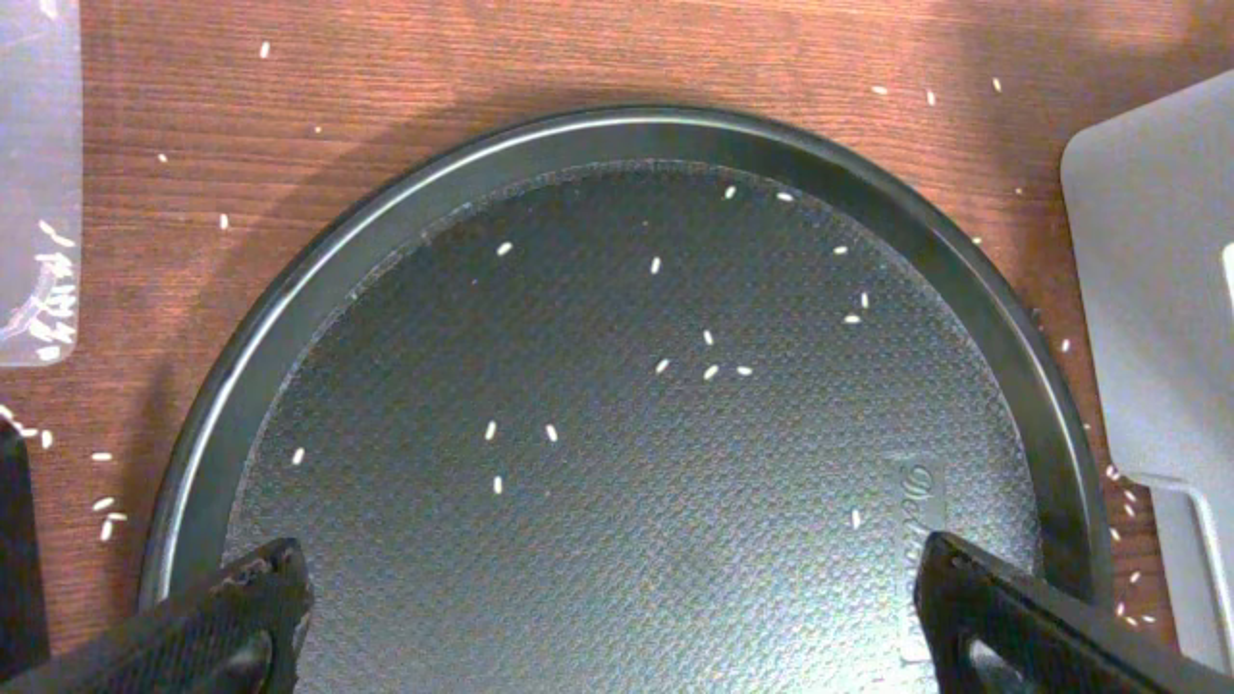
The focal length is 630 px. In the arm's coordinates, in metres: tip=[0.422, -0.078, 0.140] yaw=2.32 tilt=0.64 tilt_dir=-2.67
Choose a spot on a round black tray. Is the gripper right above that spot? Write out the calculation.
Round black tray: pixel (581, 581)
Spot straight below the gripper: (538, 495)
Gap right in the picture ≈ 0.017 m
Gap up in the picture ≈ -0.032 m
Picture right, in the arm's axes = (cos(yaw), sin(yaw)) = (cos(2.32), sin(2.32)) = (-0.681, 0.732)
Picture up, in the arm's axes = (-sin(yaw), cos(yaw)) = (-0.732, -0.681)
Move = gap right × picture right + gap up × picture up = 0.017 × (-0.681, 0.732) + (-0.032) × (-0.732, -0.681) = (0.012, 0.034) m
New position = tip + move = (0.422, -0.078) + (0.012, 0.034) = (0.434, -0.044) m
Distance to move = √(0.012² + 0.034²) = 0.036 m
Lined up (within 0.02 m)? 0.036 ≥ 0.02, so no
